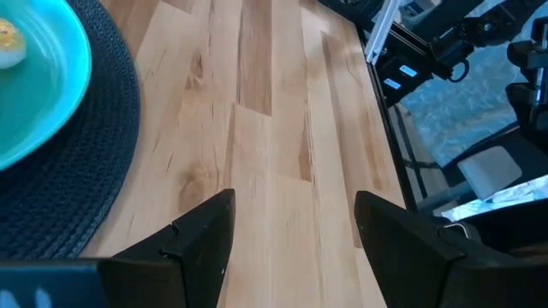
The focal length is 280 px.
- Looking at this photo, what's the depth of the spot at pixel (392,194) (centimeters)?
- approx. 33.4 centimeters
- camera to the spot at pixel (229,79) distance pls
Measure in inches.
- approx. 11.2 inches
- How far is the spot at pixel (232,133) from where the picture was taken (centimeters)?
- approx. 25.3 centimeters
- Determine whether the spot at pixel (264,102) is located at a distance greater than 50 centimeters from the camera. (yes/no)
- no
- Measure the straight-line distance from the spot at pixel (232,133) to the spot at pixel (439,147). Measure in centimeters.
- approx. 263.4 centimeters
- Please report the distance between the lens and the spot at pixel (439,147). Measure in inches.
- approx. 95.7 inches
